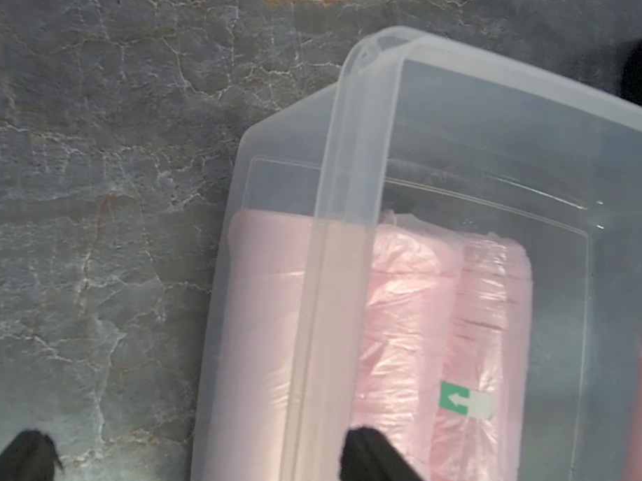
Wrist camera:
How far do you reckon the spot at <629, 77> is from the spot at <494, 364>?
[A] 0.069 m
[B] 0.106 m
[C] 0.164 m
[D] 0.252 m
D
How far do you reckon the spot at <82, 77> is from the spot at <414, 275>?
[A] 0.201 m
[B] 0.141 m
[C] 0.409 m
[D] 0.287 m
B
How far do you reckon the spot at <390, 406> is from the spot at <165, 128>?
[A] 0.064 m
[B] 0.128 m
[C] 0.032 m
B
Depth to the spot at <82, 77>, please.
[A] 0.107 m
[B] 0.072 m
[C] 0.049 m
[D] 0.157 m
D
